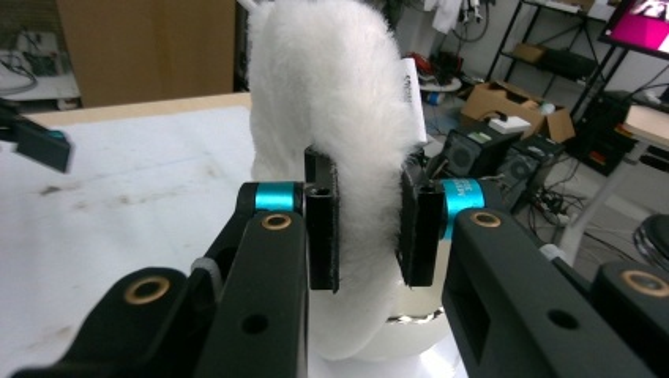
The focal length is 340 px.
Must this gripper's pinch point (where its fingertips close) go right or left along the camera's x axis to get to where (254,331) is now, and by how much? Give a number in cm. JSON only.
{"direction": "left", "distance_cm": 2.1}

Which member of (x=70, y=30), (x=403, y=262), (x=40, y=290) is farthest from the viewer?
(x=70, y=30)

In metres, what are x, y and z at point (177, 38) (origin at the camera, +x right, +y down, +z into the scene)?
(-0.756, -0.726, 1.646)

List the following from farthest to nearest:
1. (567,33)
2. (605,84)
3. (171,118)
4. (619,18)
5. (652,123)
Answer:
(567,33) → (605,84) → (619,18) → (652,123) → (171,118)

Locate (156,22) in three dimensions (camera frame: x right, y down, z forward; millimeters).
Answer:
(-812, -762, 1562)

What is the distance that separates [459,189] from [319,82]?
0.172 ft

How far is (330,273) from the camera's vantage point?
0.306 ft

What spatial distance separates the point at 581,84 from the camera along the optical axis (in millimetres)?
2444

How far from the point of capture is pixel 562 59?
2465 mm

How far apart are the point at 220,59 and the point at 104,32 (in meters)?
0.52

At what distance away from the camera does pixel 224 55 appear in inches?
71.59

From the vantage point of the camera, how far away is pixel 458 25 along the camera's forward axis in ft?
9.98

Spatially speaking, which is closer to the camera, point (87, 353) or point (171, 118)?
point (87, 353)

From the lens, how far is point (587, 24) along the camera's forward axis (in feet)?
7.85

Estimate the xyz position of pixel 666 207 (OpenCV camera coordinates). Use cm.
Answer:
(175.1, 9.8, 179.7)

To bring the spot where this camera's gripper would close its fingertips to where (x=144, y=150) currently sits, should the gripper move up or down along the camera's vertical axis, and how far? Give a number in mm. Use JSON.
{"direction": "up", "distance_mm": 55}

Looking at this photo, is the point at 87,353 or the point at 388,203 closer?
the point at 87,353

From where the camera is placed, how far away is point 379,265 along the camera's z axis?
0.11 meters

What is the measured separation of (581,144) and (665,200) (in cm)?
59.9

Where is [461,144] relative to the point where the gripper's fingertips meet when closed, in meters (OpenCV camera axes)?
(0.528, -0.194, 1.331)

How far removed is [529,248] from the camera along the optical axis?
0.212ft

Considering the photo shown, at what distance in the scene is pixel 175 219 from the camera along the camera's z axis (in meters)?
0.35

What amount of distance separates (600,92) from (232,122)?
2613 millimetres

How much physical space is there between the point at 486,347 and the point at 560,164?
8.259ft

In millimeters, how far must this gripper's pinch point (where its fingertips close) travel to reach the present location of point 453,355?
214

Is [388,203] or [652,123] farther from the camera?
[652,123]

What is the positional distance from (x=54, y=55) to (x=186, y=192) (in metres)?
1.89
